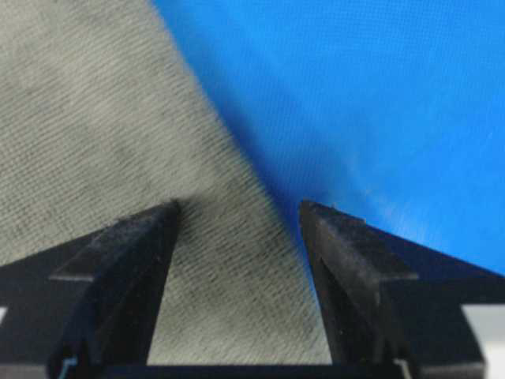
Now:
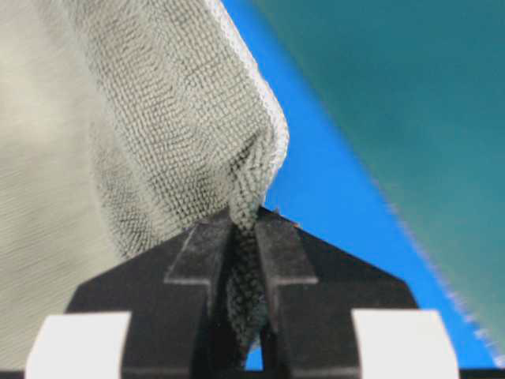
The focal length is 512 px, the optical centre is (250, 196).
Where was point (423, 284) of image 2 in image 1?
out of view
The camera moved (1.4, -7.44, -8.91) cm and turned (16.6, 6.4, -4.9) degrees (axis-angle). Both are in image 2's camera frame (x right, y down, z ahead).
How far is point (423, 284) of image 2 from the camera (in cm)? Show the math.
Same point in image 1: out of view, so can't triangulate
Estimated depth ≈ 30.0 cm
